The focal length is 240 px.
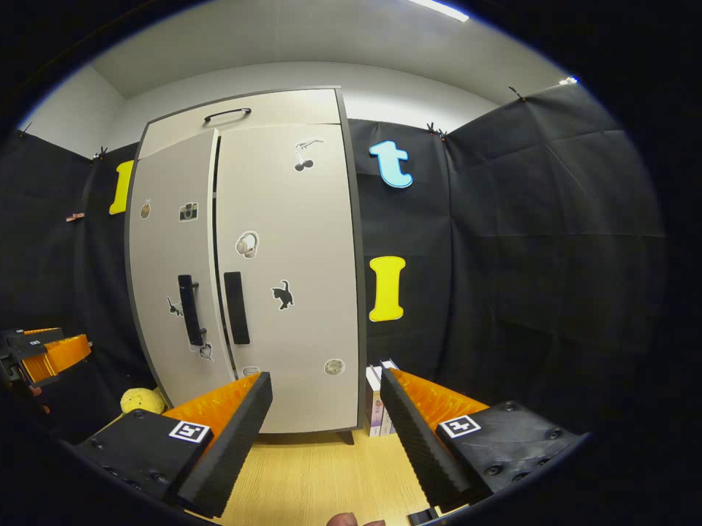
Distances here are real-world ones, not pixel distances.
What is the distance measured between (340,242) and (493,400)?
1138 millimetres

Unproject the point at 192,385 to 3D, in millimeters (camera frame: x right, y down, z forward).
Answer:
(-333, 305, 357)

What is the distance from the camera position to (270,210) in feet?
1.276

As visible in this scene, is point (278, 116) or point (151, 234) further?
point (278, 116)

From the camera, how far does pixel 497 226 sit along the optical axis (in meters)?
0.900

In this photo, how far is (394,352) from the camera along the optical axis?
43.34 inches

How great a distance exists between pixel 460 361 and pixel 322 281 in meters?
1.091

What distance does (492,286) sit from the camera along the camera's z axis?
94.2cm

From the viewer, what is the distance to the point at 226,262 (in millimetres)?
368

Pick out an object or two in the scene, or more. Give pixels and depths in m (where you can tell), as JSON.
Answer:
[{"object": "soft toy", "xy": [142, 400]}, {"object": "floor", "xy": [318, 475]}, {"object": "shoe cabinet", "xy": [248, 270], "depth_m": 0.378}]

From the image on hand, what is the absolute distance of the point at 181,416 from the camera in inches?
2.50

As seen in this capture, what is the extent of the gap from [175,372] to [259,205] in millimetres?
448

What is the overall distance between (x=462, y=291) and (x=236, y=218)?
3.669 feet

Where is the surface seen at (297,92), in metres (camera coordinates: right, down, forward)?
(-0.107, -0.469, 0.412)

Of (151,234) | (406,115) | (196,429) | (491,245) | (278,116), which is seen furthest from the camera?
(406,115)

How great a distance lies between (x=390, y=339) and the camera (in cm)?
109.0

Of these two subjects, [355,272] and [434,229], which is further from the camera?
[434,229]

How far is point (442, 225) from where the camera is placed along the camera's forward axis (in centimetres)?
116.1
